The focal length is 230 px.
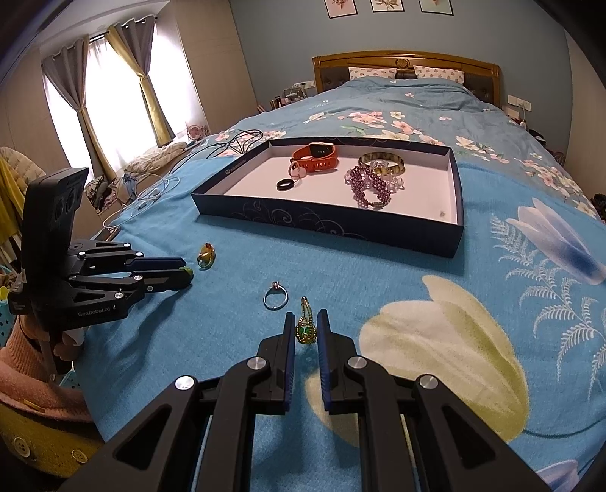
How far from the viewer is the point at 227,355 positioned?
139 mm

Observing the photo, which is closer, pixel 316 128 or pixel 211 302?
pixel 211 302

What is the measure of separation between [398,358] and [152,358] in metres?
0.175

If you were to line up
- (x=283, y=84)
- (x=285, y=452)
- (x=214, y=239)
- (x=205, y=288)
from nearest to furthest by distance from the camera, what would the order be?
(x=285, y=452) → (x=205, y=288) → (x=214, y=239) → (x=283, y=84)

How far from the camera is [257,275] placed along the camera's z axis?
18.5 centimetres

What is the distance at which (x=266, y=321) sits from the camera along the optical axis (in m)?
0.153

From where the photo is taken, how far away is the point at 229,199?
0.761 ft

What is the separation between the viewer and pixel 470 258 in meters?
0.151

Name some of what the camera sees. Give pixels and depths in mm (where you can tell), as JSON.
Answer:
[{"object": "curtained window", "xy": [114, 98]}, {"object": "green pendant", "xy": [305, 330], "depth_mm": 130}]

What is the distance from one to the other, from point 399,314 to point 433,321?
23mm

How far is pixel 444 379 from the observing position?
9.9cm

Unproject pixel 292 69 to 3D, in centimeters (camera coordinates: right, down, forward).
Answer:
(-13.4, -213.0, 191.9)

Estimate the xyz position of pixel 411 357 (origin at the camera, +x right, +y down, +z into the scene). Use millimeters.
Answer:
(61, 54, 114)

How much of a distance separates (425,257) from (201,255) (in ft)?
0.641

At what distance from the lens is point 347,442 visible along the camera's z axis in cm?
9.0

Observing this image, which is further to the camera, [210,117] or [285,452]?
[210,117]

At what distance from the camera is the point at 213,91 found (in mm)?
1887

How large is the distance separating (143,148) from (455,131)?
2691 millimetres
